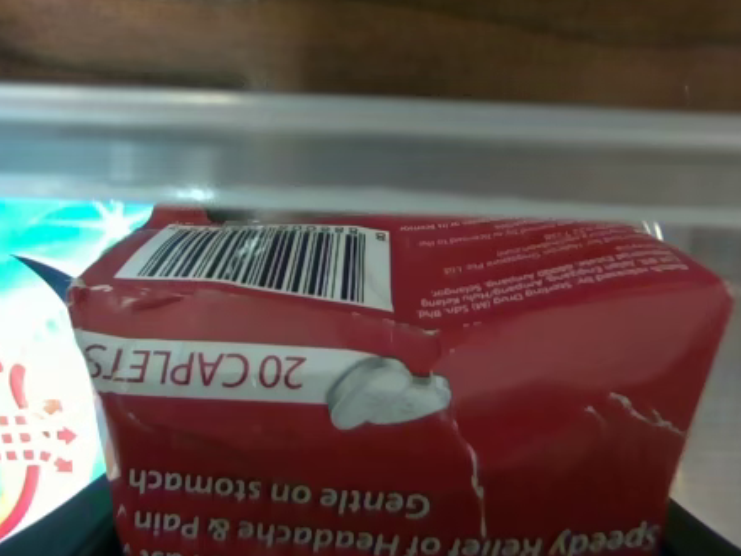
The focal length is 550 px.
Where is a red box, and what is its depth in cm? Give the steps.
Position in the image: (399, 386)
Edges: (96, 388), (697, 398)
Span in pixels = √((697 − 96)² + (398 − 388)²) = 601 px
Physical span ≈ 6.3 cm
Distance from the camera = focal length × physical span / span in pixels = 550 × 6.3 / 601 = 5.8 cm
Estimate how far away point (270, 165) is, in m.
0.13
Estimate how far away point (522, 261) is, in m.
0.07
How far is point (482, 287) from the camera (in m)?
0.06
